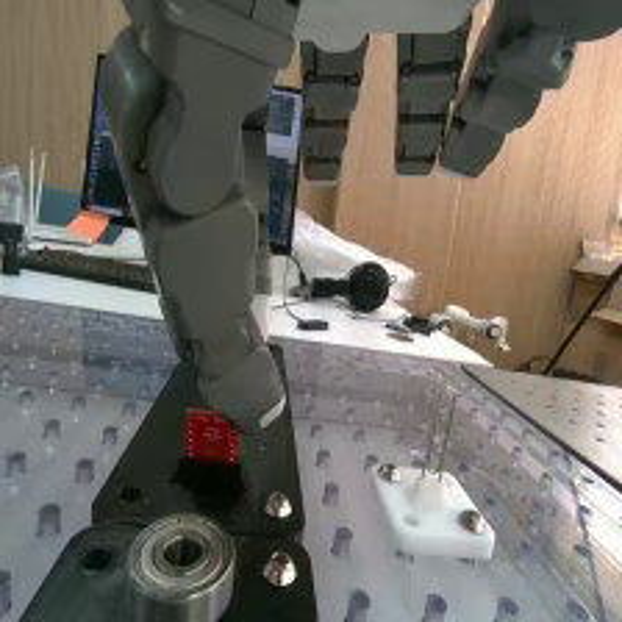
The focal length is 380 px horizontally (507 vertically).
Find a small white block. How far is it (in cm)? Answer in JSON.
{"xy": [423, 512], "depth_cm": 14.7}
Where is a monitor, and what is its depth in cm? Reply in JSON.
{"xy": [104, 190], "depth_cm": 96.8}
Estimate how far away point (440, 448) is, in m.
0.22
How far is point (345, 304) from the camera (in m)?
1.02
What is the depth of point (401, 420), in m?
0.24
